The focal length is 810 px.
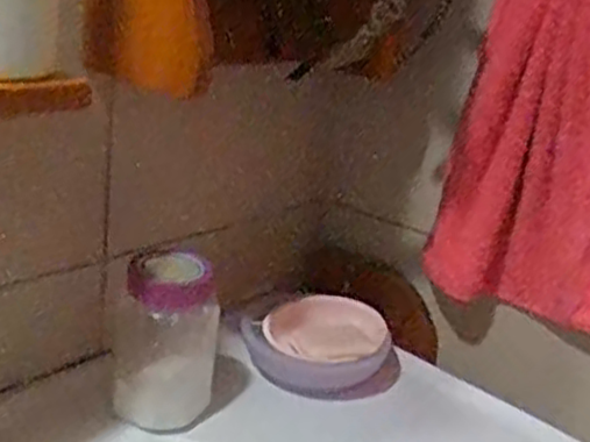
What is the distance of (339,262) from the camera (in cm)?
83.1

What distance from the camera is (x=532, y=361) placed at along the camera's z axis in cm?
74.4

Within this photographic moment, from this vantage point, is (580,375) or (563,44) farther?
(580,375)

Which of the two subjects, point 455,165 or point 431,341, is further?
point 431,341

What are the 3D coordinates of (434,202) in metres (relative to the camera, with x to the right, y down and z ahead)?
(0.130, -0.017, 0.755)

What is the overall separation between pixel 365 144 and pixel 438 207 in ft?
0.294

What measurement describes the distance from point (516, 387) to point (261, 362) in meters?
0.251

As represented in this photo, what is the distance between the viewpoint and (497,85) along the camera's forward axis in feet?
2.218

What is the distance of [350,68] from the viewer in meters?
0.745

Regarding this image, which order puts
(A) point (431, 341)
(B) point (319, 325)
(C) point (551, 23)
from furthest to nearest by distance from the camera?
(A) point (431, 341), (B) point (319, 325), (C) point (551, 23)

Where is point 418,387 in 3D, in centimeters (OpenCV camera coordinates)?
(10.5, 14.3, 69.5)

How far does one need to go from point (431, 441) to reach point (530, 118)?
27.4cm

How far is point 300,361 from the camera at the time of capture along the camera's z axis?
66.0cm

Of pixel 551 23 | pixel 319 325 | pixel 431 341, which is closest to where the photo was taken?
pixel 551 23

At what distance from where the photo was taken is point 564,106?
64.8 centimetres

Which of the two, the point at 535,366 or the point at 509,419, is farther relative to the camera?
the point at 535,366

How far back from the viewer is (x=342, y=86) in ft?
2.483

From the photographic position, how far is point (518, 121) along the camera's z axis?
0.677m

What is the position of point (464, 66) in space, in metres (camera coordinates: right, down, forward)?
(0.143, -0.129, 0.683)

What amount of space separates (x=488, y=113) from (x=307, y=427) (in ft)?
0.985

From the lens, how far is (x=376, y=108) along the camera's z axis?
2.465 feet

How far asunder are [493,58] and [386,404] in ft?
0.982

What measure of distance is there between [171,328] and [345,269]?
290 mm
